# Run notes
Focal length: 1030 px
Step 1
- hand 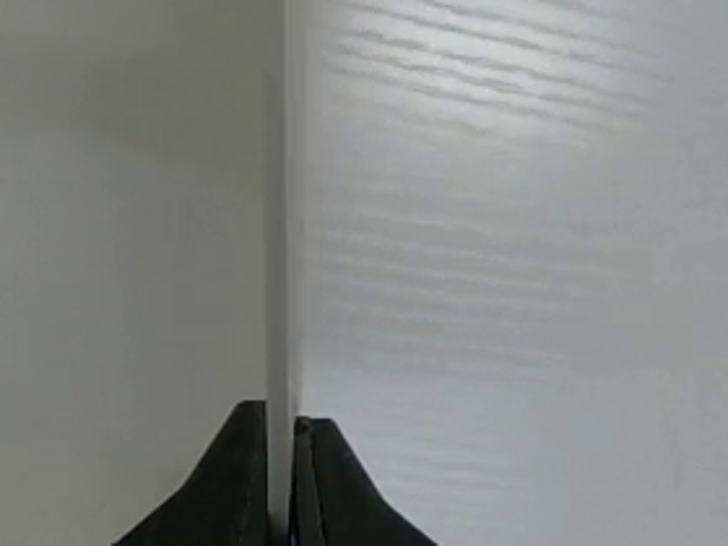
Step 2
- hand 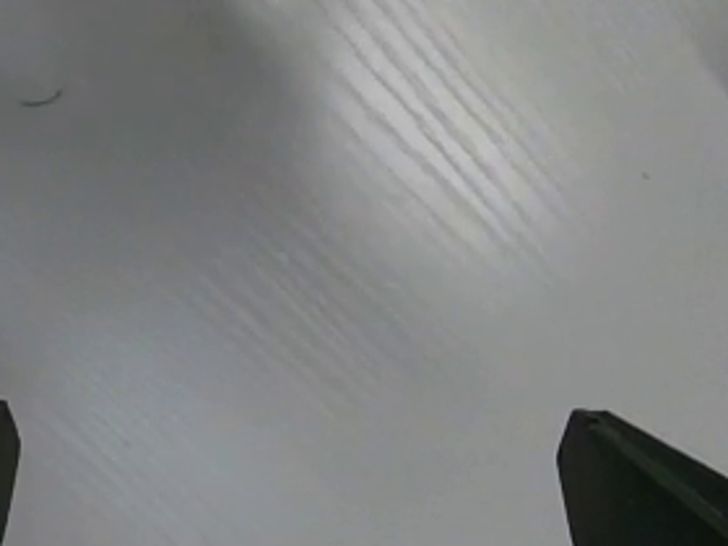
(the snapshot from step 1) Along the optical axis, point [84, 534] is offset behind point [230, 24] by 3.5 centimeters.
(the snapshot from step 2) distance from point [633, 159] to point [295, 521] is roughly 14.2 centimeters
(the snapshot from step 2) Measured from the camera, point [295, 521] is 30.4 centimeters away.
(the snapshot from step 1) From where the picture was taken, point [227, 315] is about 22.3 centimeters away.
